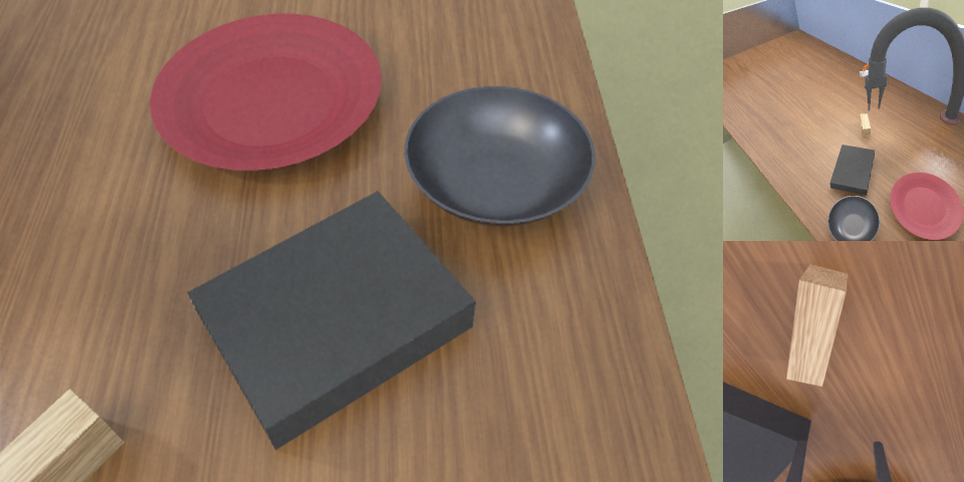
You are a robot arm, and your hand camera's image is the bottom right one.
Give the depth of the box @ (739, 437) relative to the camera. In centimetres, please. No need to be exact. 29 cm
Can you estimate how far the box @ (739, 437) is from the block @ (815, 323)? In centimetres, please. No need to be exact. 19 cm
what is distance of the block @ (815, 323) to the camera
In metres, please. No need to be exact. 0.18 m
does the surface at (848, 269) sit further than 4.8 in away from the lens yes
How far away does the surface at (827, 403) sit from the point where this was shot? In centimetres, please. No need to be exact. 30 cm
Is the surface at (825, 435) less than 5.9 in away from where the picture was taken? no
